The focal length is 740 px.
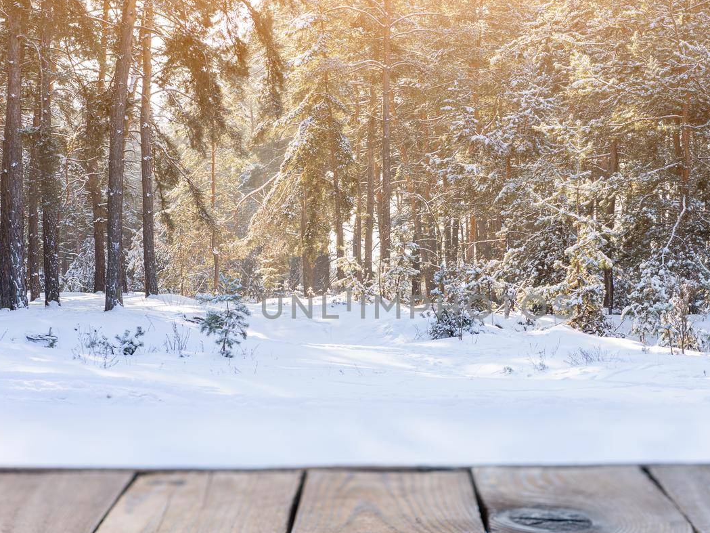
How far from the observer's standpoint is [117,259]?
13601mm

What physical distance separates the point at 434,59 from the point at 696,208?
7438 mm

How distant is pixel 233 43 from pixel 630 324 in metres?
9.17

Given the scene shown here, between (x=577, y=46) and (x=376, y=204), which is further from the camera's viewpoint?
(x=376, y=204)

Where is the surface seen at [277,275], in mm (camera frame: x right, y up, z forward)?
(-2587, -333, 25139)

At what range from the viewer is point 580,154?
13.9 metres

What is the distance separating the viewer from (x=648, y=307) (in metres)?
11.1

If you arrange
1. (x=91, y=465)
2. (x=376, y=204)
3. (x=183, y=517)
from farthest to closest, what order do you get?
(x=376, y=204)
(x=91, y=465)
(x=183, y=517)

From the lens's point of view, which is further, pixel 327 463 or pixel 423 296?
pixel 423 296

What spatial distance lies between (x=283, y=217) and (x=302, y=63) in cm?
494

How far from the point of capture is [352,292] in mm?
16331

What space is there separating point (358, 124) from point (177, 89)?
670cm

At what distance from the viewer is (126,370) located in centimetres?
419

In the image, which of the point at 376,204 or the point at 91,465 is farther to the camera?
the point at 376,204

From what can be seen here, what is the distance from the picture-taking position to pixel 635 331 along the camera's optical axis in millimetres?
11023

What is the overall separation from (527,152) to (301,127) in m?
6.07

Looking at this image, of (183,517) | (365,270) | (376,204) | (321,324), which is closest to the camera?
(183,517)

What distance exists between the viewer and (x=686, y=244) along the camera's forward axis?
1440 centimetres

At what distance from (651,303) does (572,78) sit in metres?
6.32

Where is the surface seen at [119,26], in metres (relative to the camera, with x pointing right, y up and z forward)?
(-4.38, 4.48, 14.50)

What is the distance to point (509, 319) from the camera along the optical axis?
13667 mm

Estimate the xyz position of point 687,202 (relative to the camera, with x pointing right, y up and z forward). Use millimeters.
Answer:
(6674, 1299, 14431)

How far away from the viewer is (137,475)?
1345 mm
